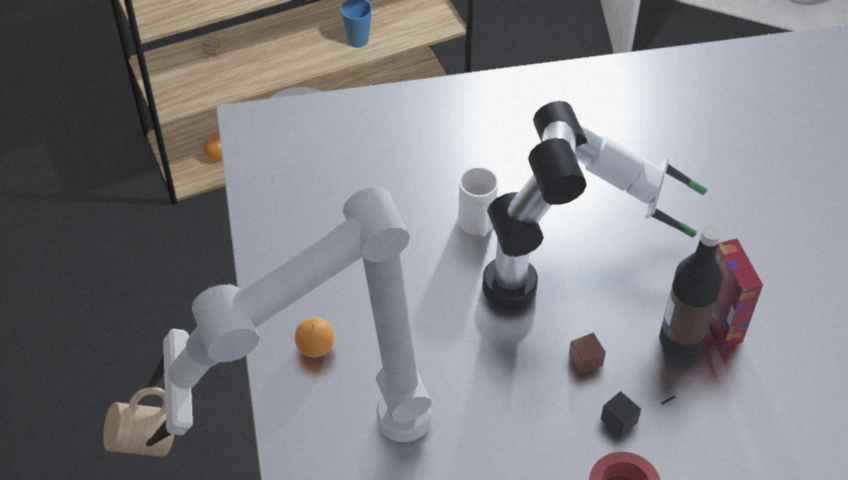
Compare the depth of the box @ (735,293) and the spot at pixel (289,160); which is closer to the camera? Answer: The box @ (735,293).
Compare the depth of the mug @ (136,426) and the spot at pixel (274,166); which is closer to the camera? Answer: The mug @ (136,426).
Compare the depth of the spot at pixel (690,309) and the spot at pixel (205,341); which is closer to the camera? Answer: The spot at pixel (205,341).
Compare the depth of the spot at pixel (358,155) and the bottle @ (692,297); which is closer to the camera? Answer: The bottle @ (692,297).
the spot at pixel (593,194) or the block @ (620,413) nearer to camera Answer: The block @ (620,413).
Using depth, how far is the mug @ (136,426) from the box @ (735,293)? Answer: 3.2 feet.
depth of the spot at pixel (684,351) Answer: 7.5 feet.
